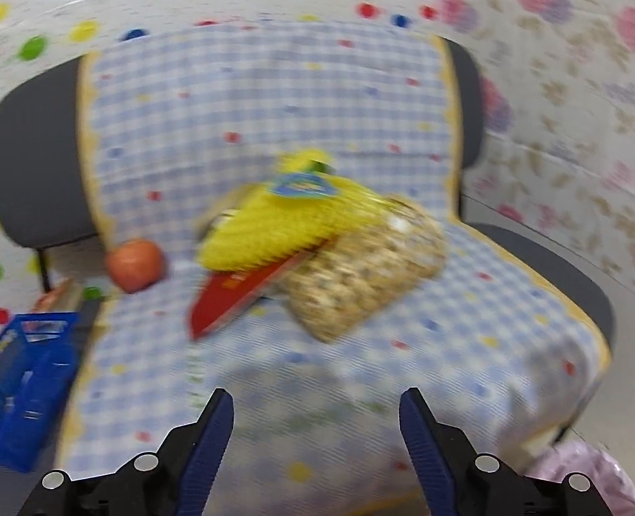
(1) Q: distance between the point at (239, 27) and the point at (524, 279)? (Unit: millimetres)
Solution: 530 mm.
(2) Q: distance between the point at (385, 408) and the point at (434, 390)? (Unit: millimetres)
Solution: 48 mm.
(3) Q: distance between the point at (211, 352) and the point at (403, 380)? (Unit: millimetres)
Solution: 173 mm.
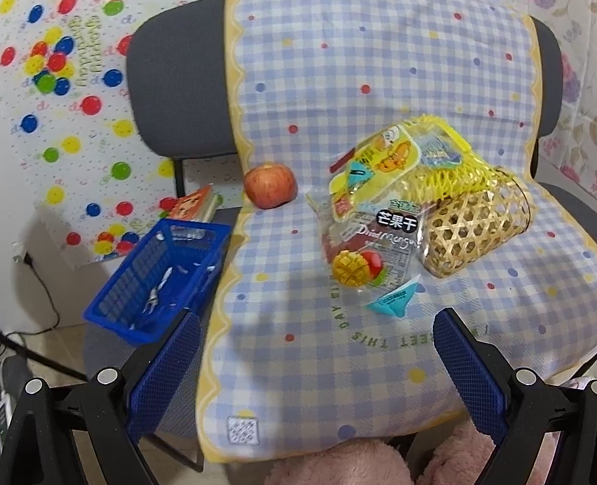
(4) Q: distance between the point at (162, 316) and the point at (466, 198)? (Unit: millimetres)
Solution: 357 mm.
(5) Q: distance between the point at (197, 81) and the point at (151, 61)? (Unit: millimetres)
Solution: 97 mm.
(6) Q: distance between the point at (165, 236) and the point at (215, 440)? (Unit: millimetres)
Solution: 256 mm.
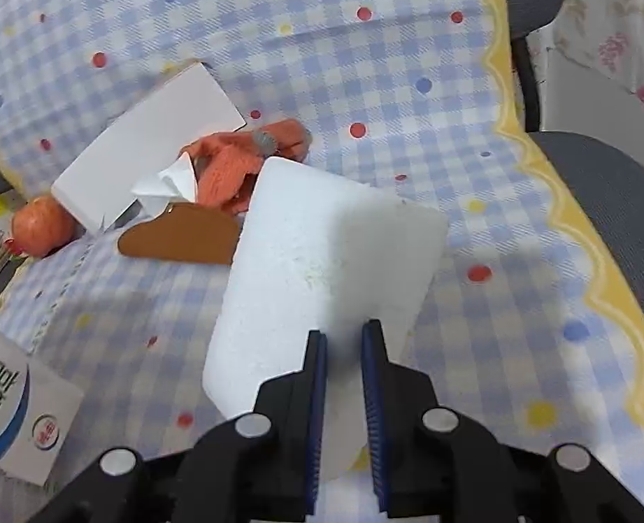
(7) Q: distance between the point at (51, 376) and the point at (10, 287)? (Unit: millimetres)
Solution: 307 mm.
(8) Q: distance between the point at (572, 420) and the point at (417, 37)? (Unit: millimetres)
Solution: 327 mm.
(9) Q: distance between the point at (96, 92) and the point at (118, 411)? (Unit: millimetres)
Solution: 300 mm.
